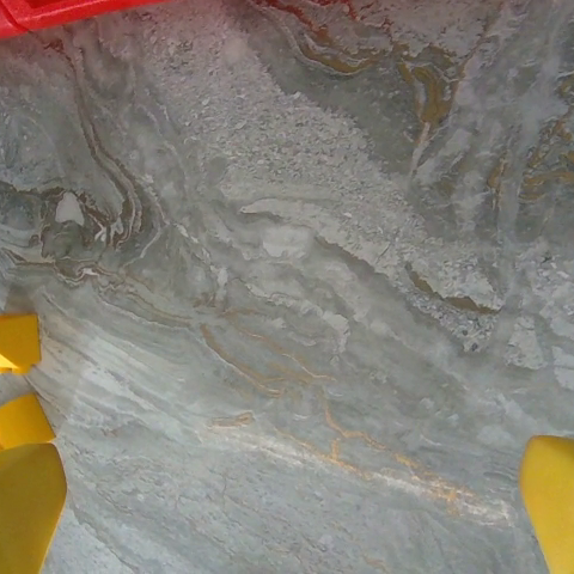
> Estimate the straight-line distance from the gripper tips to the orange lego seen at <2, 341>. I need it in metres. Digits only.
0.228
